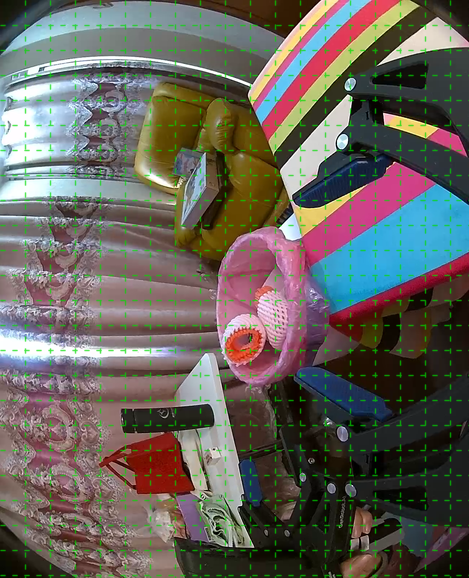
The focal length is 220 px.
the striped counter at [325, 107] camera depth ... 22.2 cm.
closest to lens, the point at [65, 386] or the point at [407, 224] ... The point at [407, 224].
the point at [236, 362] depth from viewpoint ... 35.1 cm.
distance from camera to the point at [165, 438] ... 68.6 cm.
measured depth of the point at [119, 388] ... 81.2 cm.
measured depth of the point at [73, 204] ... 119.6 cm.
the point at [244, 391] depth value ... 117.2 cm.
